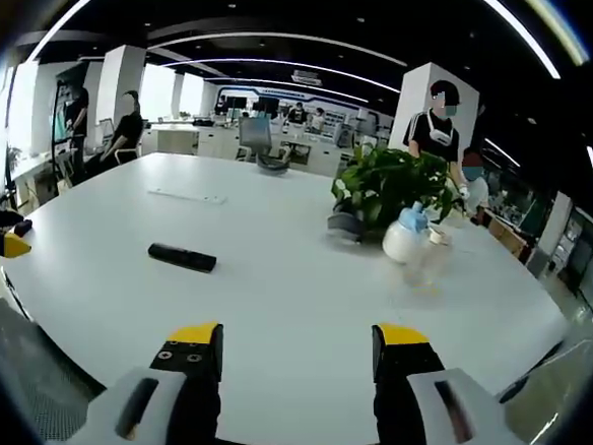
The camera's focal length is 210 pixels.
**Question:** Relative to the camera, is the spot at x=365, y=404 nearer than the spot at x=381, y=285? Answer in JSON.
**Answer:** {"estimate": true}

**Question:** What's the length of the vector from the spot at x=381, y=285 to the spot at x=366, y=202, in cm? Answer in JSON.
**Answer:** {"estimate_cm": 23.2}

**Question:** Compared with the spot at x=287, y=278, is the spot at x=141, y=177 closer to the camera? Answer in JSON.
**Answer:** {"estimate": false}

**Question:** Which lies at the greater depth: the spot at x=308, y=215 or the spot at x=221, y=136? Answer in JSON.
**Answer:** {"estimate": "spot at x=221, y=136"}

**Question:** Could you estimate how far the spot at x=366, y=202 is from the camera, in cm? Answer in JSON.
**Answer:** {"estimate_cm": 55.7}

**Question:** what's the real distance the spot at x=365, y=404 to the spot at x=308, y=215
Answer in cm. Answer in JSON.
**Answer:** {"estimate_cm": 55.1}

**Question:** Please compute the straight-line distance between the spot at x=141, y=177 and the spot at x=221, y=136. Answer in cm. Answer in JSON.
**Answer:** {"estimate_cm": 208.6}

